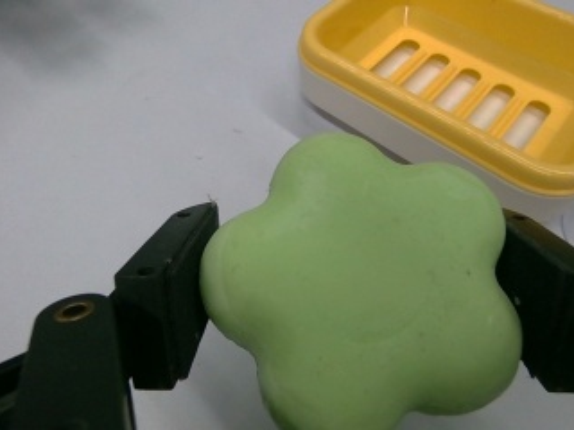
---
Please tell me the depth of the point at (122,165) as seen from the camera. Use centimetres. 18.2 centimeters
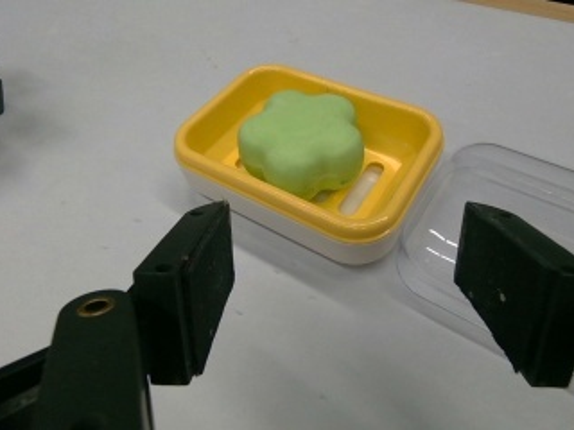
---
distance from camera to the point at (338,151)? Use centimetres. 18.6 centimeters
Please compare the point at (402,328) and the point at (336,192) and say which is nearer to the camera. the point at (402,328)
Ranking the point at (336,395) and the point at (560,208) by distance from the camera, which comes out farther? the point at (560,208)
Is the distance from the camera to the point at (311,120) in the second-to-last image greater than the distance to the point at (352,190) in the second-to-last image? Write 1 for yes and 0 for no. 1
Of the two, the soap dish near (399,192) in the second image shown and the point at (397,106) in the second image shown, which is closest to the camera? the soap dish near (399,192) in the second image shown
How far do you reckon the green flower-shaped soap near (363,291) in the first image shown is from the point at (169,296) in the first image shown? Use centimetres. 3.3 centimeters
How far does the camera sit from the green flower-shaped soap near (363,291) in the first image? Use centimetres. 6.1 centimeters
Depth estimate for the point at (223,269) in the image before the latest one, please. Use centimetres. 6.5 centimeters
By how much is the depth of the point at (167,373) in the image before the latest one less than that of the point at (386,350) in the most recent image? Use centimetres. 10.0 centimeters
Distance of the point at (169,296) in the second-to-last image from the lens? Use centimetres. 6.7 centimeters
